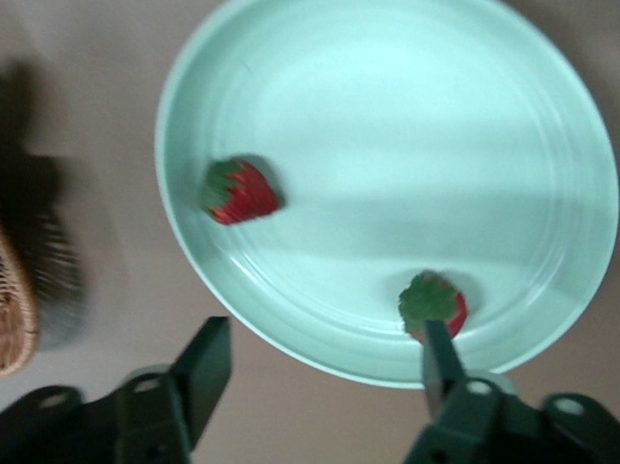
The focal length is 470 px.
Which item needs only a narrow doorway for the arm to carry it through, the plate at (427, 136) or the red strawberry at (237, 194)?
the red strawberry
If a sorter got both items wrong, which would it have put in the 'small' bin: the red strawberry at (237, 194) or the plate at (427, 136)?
the plate
